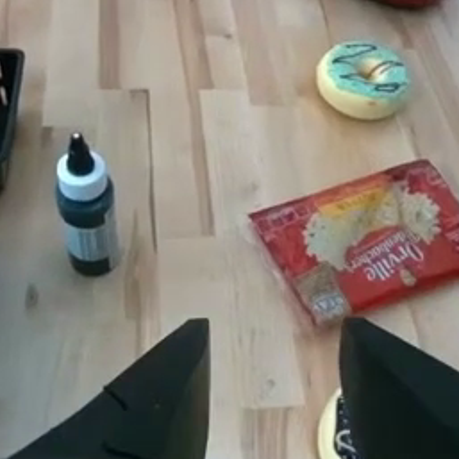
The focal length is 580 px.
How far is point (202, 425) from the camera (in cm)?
8.9
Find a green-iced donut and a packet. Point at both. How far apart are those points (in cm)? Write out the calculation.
Green-iced donut: at (363, 79), depth ~ 49.8 cm
Packet: at (375, 245), depth ~ 41.6 cm
Offset across the image ~ 14.2 cm
Depth offset = 49.8 - 41.6 = 8.2 cm
Straight-line distance = sqrt(offset across the image**2 + depth offset**2) = sqrt(14.2**2 + 8.2**2) = 16.4 cm
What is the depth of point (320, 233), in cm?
41.3
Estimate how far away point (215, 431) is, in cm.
34.7
